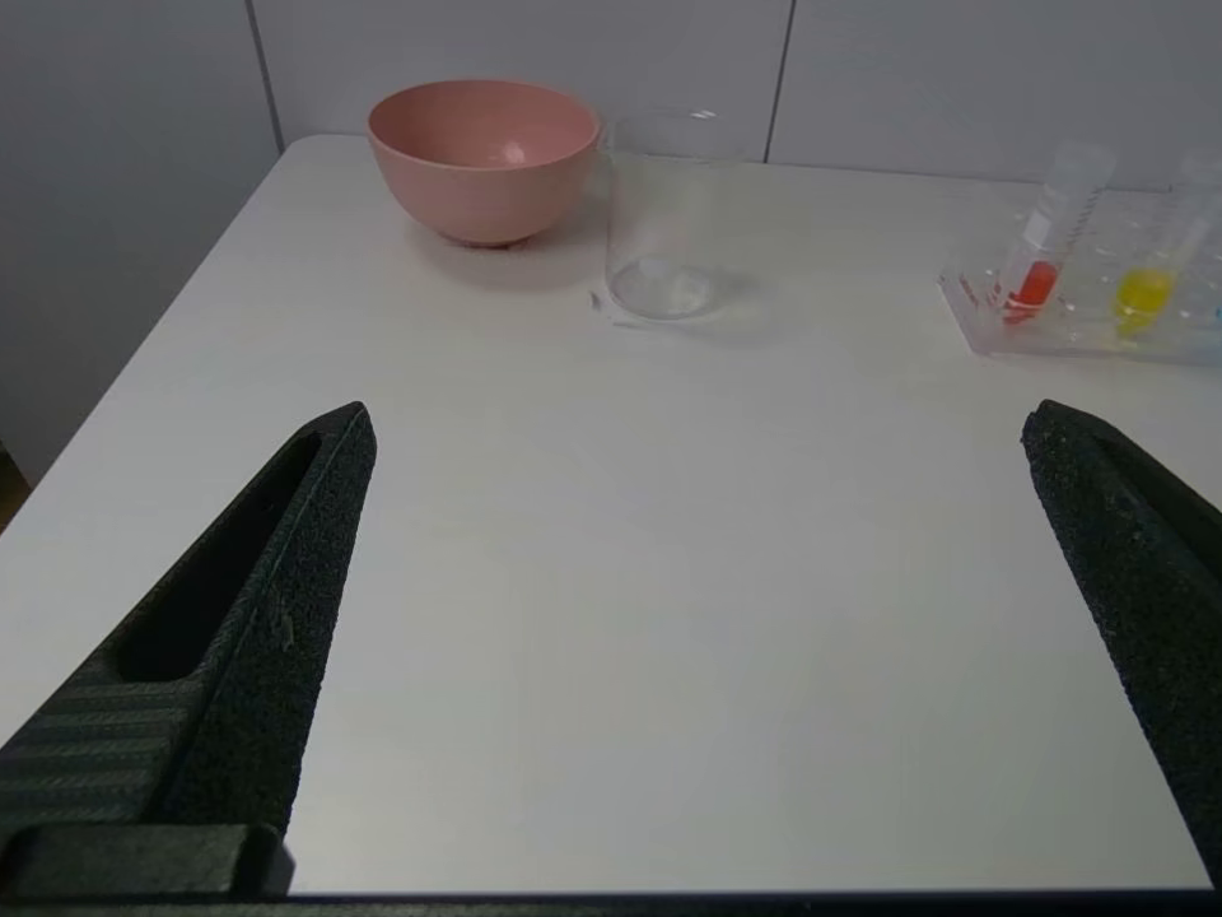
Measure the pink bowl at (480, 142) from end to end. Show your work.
Physical span: about 12.9 cm
Opposite edges: (378, 163), (591, 163)
Apparent span = 591 - 378 = 213 px
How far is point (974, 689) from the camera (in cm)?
33.4
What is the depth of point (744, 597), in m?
0.36
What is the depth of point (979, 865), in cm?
28.5
